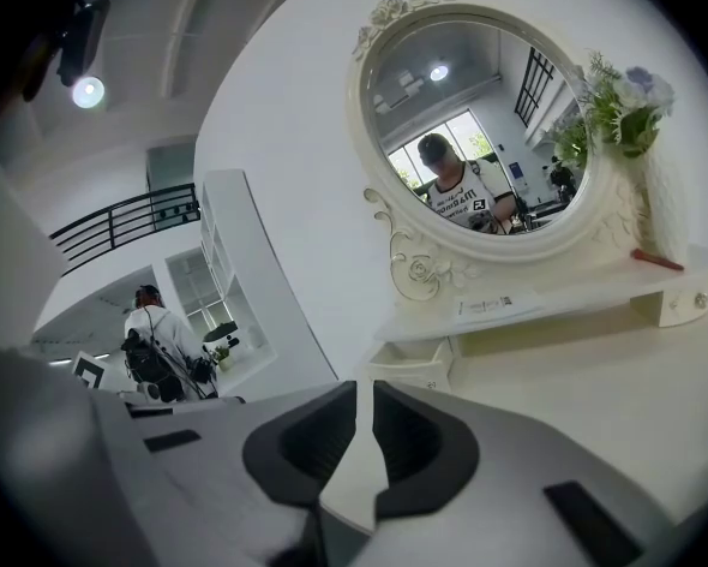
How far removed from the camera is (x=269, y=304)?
94.4 cm

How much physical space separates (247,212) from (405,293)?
1.02 meters

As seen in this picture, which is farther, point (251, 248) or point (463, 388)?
point (251, 248)

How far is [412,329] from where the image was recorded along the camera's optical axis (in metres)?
0.34

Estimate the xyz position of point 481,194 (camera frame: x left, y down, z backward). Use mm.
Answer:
(-254, -183, -297)

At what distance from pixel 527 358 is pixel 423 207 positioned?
0.35 metres

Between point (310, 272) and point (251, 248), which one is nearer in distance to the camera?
point (310, 272)

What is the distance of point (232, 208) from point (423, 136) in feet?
3.37

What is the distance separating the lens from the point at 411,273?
405 millimetres

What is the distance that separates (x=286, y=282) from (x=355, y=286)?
1.806 feet

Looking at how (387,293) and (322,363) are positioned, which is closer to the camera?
(387,293)

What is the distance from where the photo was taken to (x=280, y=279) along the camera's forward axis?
1021mm

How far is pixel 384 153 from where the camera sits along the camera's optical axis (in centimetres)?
36.7

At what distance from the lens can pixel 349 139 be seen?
1.503 ft

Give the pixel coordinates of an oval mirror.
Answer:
(487, 124)

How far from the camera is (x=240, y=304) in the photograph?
1397 mm

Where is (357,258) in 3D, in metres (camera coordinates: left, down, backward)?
(-0.010, -0.084, -0.618)

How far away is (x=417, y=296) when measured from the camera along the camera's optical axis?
429 millimetres
